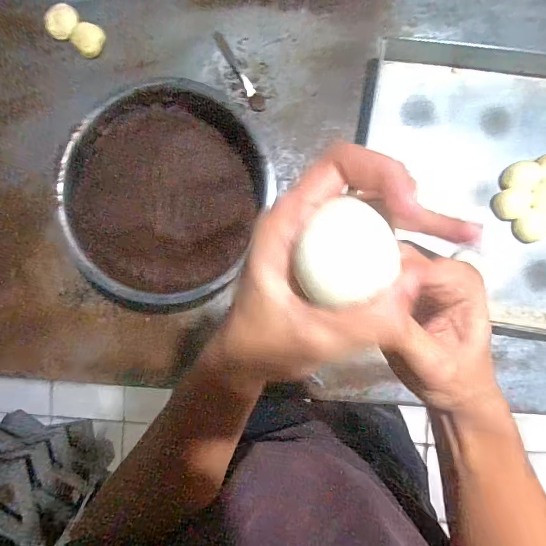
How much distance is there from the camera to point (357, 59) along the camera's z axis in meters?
0.698

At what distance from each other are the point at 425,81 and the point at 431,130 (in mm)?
88

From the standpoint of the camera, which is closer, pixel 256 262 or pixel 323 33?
pixel 256 262

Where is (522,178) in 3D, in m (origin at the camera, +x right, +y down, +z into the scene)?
(0.438, -0.165, 0.642)

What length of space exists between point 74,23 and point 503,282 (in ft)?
3.150

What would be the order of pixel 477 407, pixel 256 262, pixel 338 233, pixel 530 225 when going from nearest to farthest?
1. pixel 338 233
2. pixel 256 262
3. pixel 477 407
4. pixel 530 225

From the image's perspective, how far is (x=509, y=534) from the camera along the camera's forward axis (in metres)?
0.264

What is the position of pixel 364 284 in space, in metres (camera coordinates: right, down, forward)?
(0.040, 0.005, 0.159)

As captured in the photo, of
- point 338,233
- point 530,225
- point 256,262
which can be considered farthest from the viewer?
point 530,225

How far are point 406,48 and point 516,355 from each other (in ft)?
1.959

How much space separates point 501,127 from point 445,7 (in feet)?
0.818

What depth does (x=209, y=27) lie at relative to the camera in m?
0.712

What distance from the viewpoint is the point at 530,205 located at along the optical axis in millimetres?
638

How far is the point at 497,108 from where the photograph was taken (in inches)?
26.72

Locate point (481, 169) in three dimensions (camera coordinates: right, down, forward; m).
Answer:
(0.410, -0.204, 0.720)

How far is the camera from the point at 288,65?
0.710 m

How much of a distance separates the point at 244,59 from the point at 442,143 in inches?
16.59

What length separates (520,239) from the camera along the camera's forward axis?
2.155 feet

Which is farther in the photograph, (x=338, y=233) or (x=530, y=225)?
(x=530, y=225)

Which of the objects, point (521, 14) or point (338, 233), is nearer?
point (338, 233)

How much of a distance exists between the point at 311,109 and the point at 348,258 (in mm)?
631

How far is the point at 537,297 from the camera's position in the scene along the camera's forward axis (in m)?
0.668

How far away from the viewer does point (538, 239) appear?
64.8 centimetres
